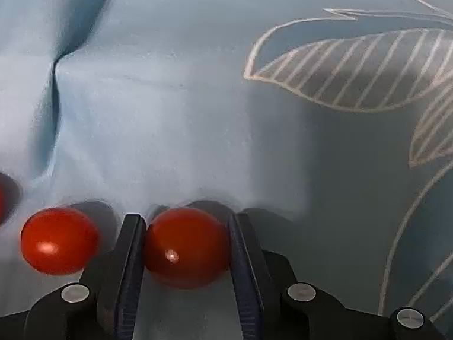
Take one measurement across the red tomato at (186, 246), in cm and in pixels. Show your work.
Actual span ≈ 2.6 cm
Edge pixels: (186, 207), (186, 288)
Span in the image = 288 - 207 = 81 px
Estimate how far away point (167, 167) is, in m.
0.134
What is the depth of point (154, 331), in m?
0.114
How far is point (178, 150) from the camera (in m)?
0.133
